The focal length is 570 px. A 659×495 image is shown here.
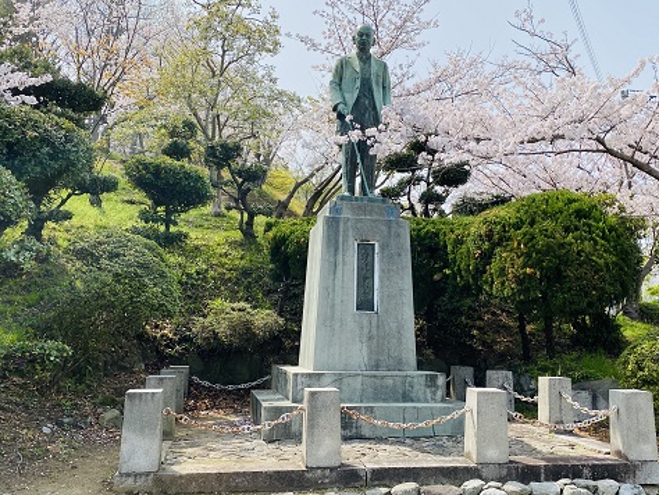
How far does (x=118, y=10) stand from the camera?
2018 centimetres

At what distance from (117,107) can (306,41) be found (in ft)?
26.3

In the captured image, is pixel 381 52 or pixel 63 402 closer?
pixel 63 402

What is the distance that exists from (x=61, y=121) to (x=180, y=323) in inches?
161

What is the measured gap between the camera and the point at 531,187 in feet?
42.6

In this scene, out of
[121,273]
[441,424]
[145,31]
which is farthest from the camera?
[145,31]

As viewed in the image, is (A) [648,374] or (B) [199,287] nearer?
(A) [648,374]

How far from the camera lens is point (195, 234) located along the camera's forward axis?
16.5 metres

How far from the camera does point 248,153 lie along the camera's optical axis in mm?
21379

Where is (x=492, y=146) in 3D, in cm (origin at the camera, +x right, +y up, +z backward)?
(328, 202, -1126)

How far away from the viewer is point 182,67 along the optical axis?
62.4 ft

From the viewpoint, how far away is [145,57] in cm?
2053

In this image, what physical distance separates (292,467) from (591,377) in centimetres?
576

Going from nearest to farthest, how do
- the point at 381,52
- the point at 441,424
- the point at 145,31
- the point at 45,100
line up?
the point at 441,424, the point at 45,100, the point at 381,52, the point at 145,31

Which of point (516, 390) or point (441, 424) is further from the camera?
point (516, 390)

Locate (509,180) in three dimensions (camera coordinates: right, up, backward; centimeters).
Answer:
(417, 156, -1300)

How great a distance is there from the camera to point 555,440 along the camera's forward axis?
690 centimetres

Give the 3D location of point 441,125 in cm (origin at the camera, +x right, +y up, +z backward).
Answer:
(264, 287, -1328)

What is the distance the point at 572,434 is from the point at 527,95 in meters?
7.29

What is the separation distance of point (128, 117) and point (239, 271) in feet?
32.5

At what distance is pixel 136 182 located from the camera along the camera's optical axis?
14.3m

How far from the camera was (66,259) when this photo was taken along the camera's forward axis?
8528 mm

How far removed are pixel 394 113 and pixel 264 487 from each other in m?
11.0
